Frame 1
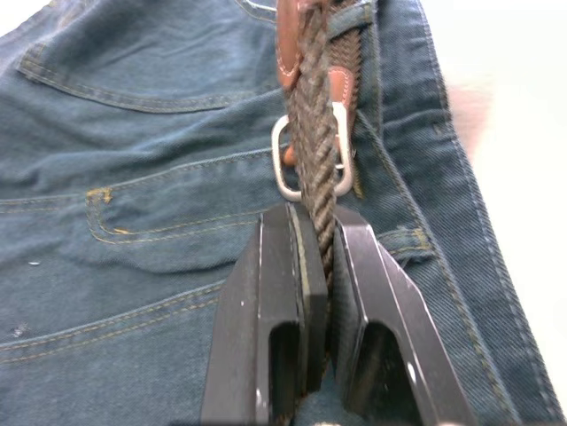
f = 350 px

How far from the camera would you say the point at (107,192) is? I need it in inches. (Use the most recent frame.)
8 inches
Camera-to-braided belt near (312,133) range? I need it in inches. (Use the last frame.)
3 inches
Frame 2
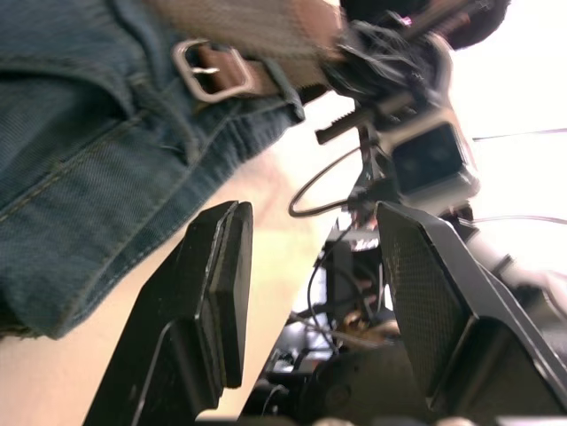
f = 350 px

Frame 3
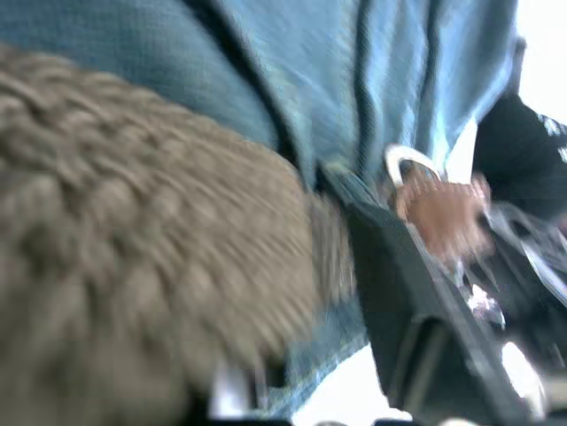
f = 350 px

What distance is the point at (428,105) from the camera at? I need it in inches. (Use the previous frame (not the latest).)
8 inches
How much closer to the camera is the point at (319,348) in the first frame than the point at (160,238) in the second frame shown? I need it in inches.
5 inches
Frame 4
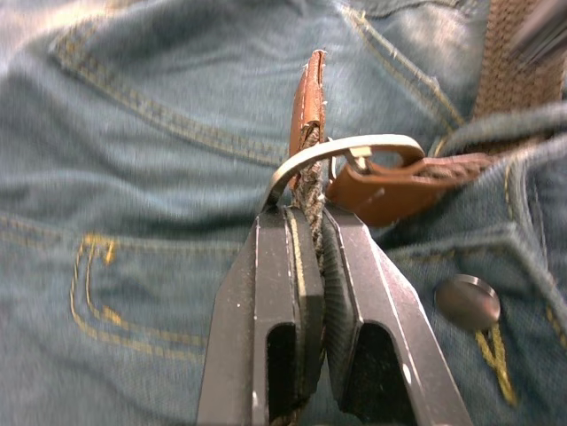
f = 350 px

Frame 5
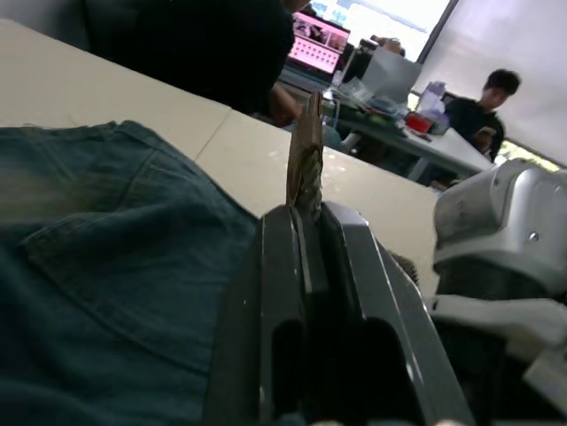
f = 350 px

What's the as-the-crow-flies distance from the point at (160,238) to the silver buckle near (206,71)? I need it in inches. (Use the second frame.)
4 inches
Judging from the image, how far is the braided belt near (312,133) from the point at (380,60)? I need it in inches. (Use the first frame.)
5 inches
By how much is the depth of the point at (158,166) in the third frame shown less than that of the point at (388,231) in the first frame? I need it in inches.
2 inches
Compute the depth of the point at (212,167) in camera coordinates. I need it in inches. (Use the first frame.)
7 inches
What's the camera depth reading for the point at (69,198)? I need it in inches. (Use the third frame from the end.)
3 inches
